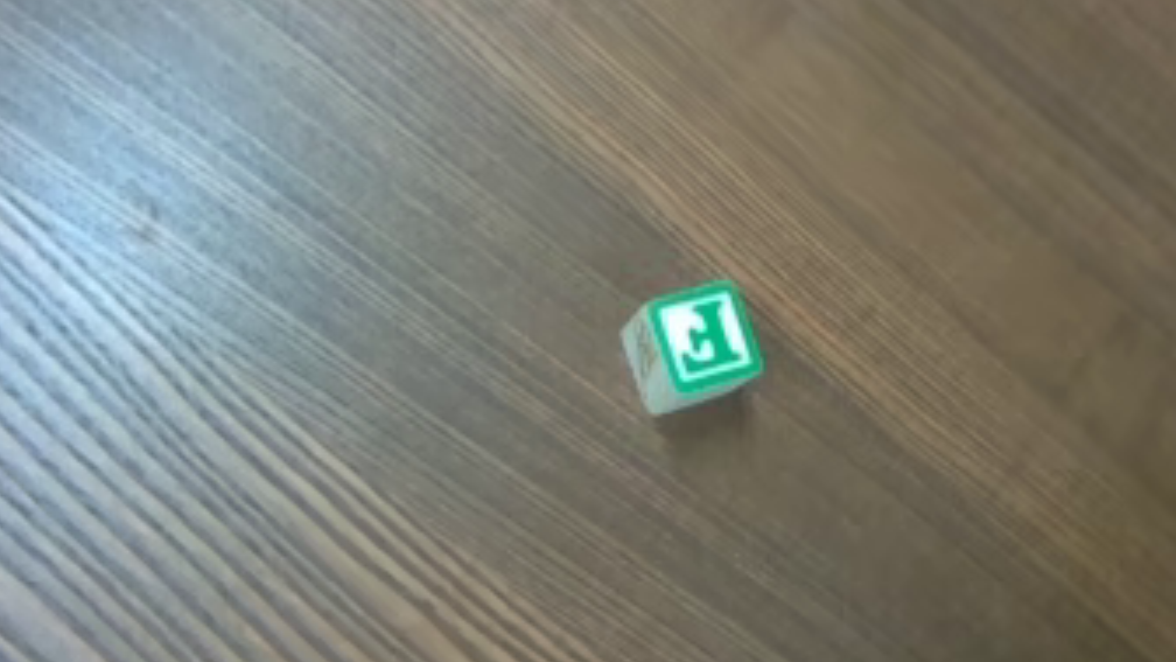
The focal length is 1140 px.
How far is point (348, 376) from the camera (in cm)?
32.8
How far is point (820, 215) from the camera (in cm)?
38.7
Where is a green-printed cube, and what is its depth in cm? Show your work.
Location: (687, 338)
Edge pixels: (674, 297), (707, 396)
Span in pixels = sqrt((707 - 674)^2 + (396 - 297)^2) = 104 px
True span ≈ 3.1 cm
Depth = focal length * true span / span in pixels = 1140 * 3.1 / 104 = 34.0 cm
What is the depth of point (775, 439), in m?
0.367
